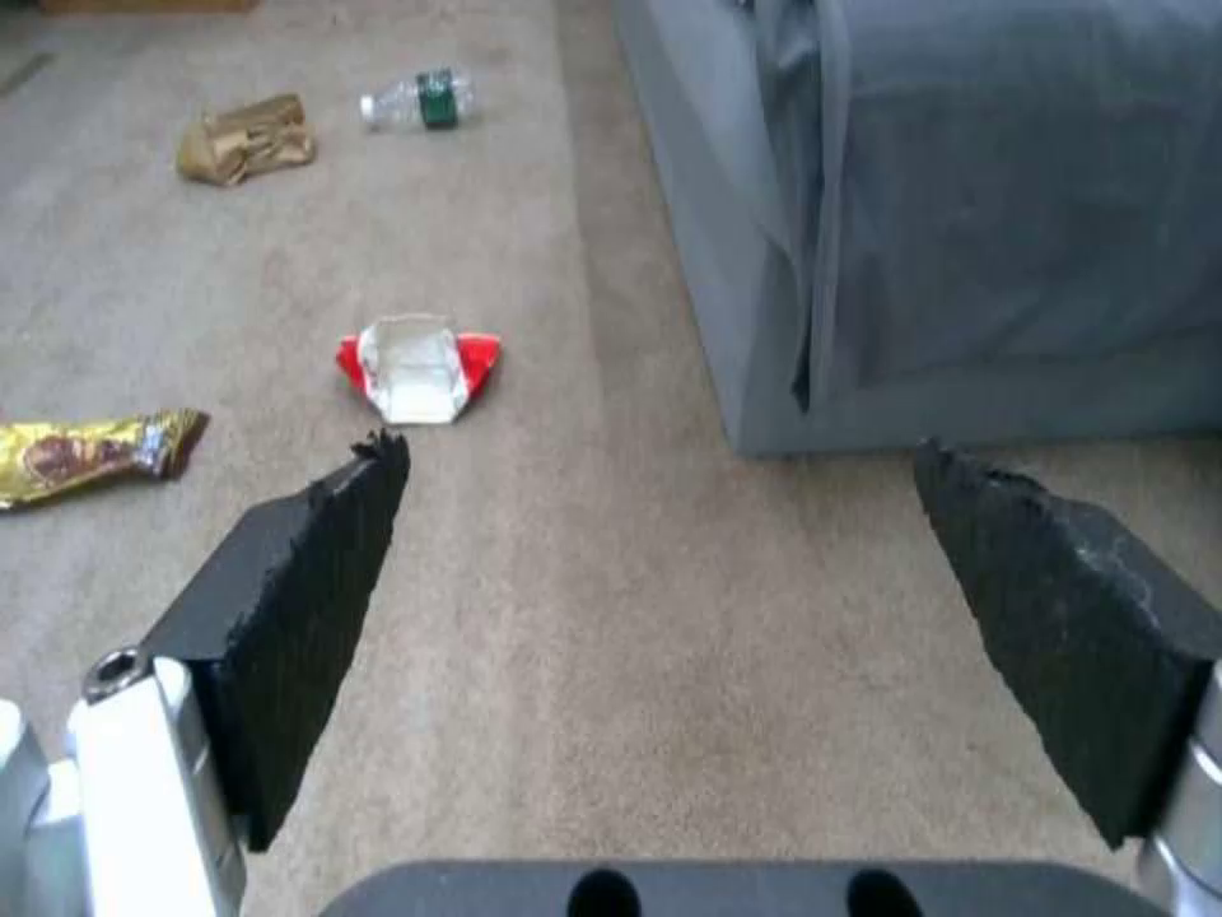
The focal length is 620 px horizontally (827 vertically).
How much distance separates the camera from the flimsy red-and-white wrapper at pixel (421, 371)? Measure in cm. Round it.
The flimsy red-and-white wrapper at pixel (421, 371) sits about 59 cm away.

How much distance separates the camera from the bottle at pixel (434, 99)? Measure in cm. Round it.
The bottle at pixel (434, 99) sits about 97 cm away.

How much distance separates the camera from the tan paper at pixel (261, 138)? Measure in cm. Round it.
The tan paper at pixel (261, 138) sits about 89 cm away.

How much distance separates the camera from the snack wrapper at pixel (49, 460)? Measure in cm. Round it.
The snack wrapper at pixel (49, 460) sits about 55 cm away.

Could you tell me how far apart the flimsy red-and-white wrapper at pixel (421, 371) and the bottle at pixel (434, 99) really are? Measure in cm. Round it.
Around 53 cm, point to point.

